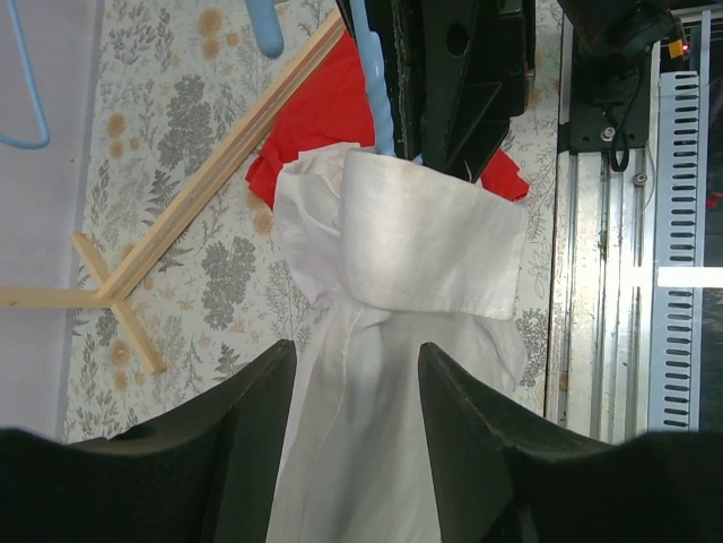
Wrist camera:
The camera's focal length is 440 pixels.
Judge whether the shirt seen at [418, 249] lies more than 2 in away from the camera.
Answer: yep
Depth of the spot at pixel [538, 48] from the viewer? Report lengths in inches.
Answer: Measured from the camera, the spot at pixel [538, 48] is 18.6 in away.
What's the depth of the spot at pixel [180, 390] in this frame? Report lengths in inches.
Answer: The spot at pixel [180, 390] has a depth from the camera of 24.2 in.
